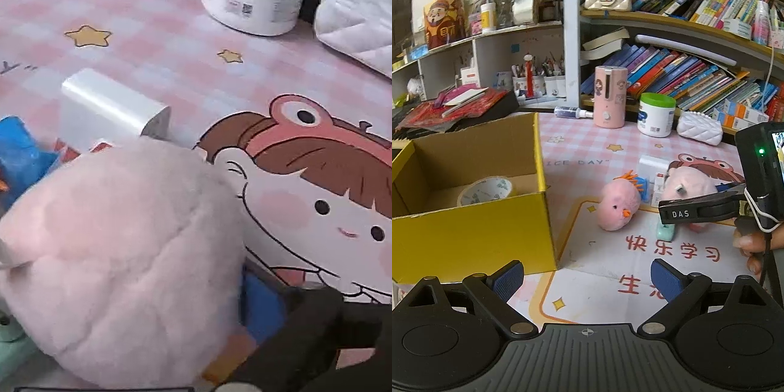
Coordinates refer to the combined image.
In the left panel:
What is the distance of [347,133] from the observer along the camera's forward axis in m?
0.311

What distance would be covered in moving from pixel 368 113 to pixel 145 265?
0.925 ft

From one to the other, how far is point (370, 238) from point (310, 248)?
4.3 cm

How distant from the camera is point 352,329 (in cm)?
9.1

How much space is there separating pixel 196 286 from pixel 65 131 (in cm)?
14.5

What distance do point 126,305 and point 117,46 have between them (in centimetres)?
26.4

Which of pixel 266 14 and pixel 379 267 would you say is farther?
pixel 266 14

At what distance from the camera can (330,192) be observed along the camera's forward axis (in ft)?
0.872

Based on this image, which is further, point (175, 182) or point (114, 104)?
point (114, 104)

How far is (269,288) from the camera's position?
0.114 meters

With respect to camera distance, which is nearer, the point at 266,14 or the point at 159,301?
the point at 159,301

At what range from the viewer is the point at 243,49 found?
0.361 m

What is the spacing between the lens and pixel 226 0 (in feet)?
1.192

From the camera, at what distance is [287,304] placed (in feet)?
0.336

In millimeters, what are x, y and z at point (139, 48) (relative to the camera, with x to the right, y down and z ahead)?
(-40, -110, 329)

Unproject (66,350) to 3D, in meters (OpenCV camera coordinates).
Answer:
(-0.031, 0.039, 0.108)

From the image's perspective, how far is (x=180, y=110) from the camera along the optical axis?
28.8 cm
